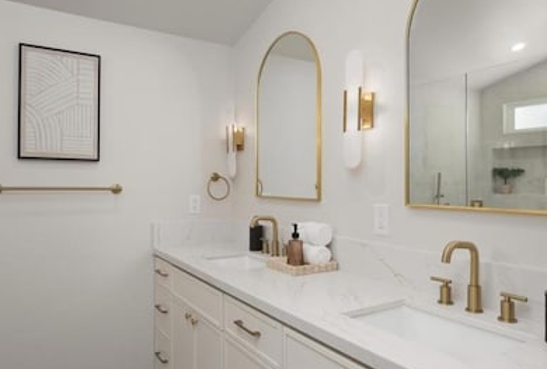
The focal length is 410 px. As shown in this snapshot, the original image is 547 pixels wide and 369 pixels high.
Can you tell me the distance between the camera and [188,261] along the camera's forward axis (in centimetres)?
204

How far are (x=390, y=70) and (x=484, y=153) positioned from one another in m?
0.54

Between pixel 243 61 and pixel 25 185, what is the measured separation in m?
1.51

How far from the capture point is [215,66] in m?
2.85

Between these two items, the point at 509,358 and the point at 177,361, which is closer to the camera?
the point at 509,358

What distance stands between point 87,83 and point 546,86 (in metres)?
2.22

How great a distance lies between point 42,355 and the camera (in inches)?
88.6

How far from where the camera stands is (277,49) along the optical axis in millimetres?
2413

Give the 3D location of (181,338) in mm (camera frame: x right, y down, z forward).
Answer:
(-476, 801, 2104)

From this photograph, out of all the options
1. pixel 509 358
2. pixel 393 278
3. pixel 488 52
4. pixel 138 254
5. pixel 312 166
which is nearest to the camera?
pixel 509 358

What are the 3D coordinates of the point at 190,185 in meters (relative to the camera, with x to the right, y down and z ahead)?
(-0.55, 0.01, 2.72)

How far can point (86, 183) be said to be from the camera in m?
2.38

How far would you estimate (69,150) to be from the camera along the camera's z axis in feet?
7.60

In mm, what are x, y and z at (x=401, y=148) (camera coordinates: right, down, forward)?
(512, -144, 1646)

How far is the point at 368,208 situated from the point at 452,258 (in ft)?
1.44

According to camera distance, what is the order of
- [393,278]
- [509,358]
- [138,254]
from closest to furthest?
[509,358]
[393,278]
[138,254]

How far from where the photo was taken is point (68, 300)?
2.32 metres

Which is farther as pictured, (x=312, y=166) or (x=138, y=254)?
(x=138, y=254)

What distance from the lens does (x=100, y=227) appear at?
2.42 meters

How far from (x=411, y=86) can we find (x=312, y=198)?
76 centimetres

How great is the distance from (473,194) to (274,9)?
5.39 ft

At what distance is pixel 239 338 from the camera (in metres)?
1.55

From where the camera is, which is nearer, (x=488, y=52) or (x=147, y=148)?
(x=488, y=52)
